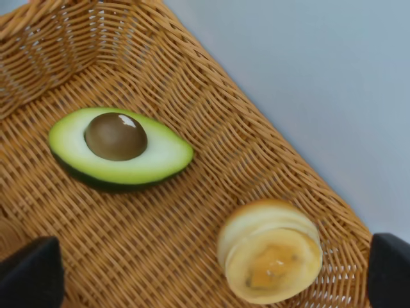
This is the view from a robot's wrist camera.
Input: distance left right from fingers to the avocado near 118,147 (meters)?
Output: 0.056 left
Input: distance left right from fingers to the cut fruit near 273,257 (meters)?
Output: 0.037 right
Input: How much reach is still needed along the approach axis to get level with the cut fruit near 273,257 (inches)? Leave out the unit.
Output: 3.6
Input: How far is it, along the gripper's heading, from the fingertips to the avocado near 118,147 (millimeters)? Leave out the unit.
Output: 118
